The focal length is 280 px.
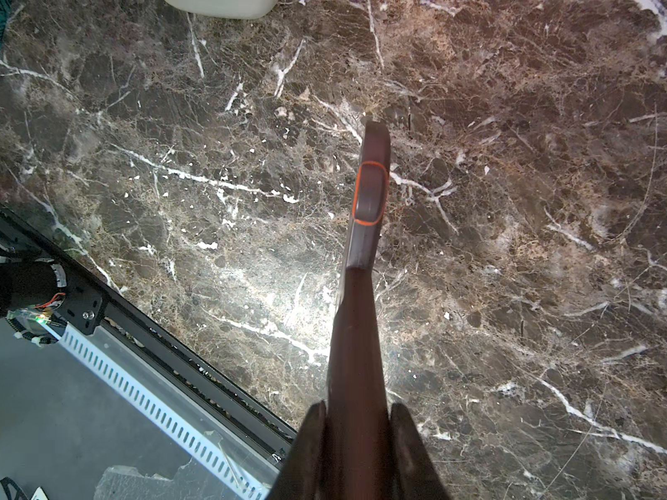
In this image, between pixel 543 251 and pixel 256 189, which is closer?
pixel 543 251

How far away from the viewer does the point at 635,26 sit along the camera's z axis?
25.5 cm

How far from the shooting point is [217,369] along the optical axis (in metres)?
0.404

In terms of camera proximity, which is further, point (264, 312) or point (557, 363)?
point (264, 312)

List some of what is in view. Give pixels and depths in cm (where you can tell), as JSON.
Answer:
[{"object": "grey slotted panel", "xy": [153, 402], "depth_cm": 43.5}, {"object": "table", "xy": [565, 217], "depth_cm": 27.5}, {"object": "brown brush", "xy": [359, 303]}]

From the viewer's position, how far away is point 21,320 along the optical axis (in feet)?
1.622

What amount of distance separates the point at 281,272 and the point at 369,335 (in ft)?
0.895

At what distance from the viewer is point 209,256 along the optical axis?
0.403m

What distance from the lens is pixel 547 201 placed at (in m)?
0.280

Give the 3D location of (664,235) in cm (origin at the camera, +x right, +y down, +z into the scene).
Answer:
(32.5, -1.4, 25.0)

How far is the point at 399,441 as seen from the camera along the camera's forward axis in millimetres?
73

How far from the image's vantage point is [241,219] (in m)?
0.387

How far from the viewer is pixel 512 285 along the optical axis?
0.954 ft

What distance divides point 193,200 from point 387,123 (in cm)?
27.8

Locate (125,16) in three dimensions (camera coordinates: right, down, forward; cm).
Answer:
(-28.9, -30.7, 43.2)

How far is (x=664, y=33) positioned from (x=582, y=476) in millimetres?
423

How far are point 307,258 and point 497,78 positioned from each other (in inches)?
11.25
